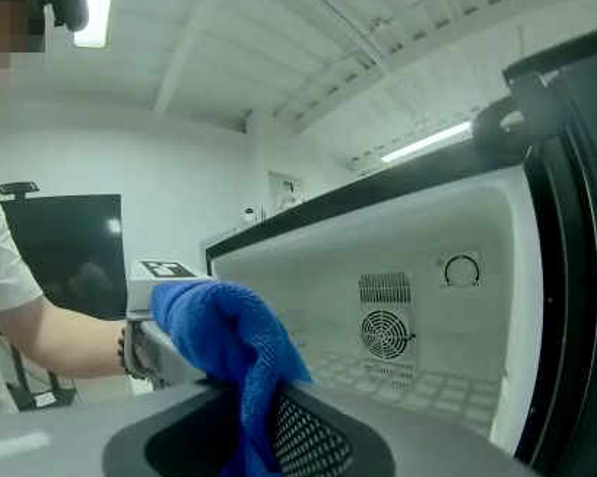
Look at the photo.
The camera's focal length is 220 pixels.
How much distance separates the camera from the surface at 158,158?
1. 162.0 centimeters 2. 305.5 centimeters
1
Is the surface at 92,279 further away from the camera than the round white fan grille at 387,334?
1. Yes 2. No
1
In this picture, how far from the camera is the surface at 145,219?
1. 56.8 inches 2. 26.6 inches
1
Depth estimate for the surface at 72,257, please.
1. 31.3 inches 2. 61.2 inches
1
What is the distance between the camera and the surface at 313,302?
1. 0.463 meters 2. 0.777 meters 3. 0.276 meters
1
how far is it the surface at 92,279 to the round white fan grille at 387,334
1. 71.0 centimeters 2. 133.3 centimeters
2
